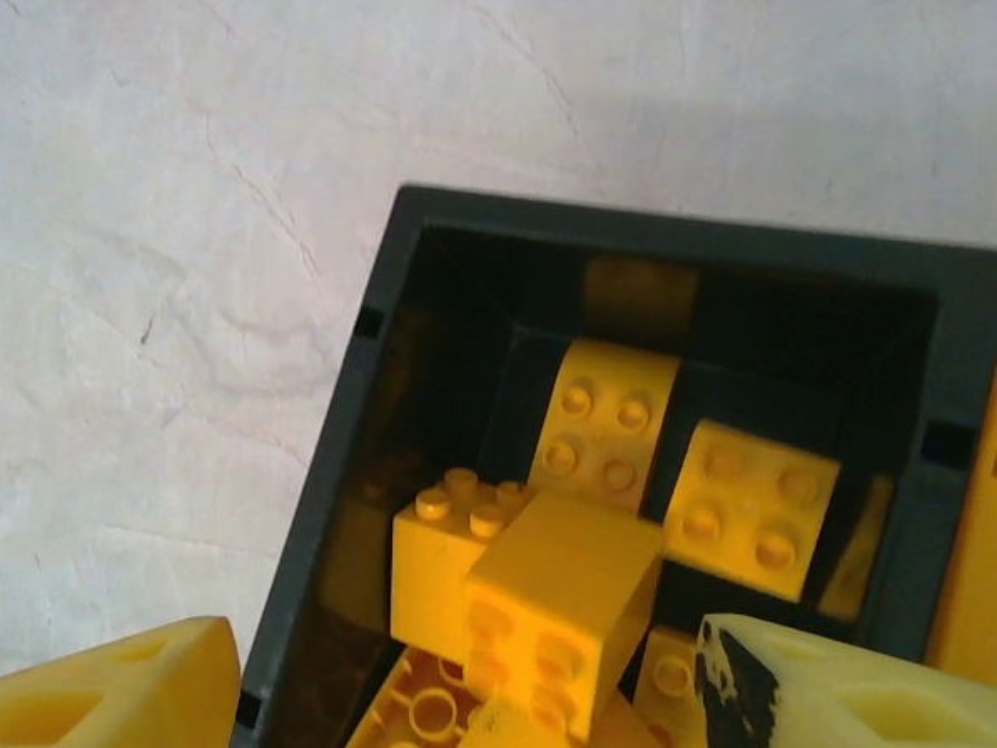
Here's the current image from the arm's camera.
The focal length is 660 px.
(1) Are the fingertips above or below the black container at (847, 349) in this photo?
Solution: below
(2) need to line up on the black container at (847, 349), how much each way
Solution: right 88 mm, then up 17 mm
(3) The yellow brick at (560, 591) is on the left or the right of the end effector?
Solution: right
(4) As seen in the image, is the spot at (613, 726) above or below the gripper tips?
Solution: below
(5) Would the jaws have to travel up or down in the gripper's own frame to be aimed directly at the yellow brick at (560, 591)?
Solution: down
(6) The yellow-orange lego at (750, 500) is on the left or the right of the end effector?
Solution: right
